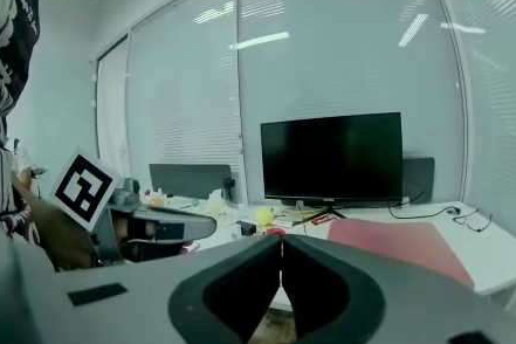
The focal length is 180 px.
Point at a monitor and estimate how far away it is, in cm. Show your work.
Location: (332, 156)
Edge pixels: (263, 166), (401, 157)
Apparent span = sqrt((401 - 263)**2 + (166 - 157)**2) = 138 px
Real span ~ 60.3 cm
Distance = focal length * real span / apparent span = 180 * 60.3 / 138 = 78.7 cm
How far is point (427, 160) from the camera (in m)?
0.721
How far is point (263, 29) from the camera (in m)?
0.923
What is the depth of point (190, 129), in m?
1.131
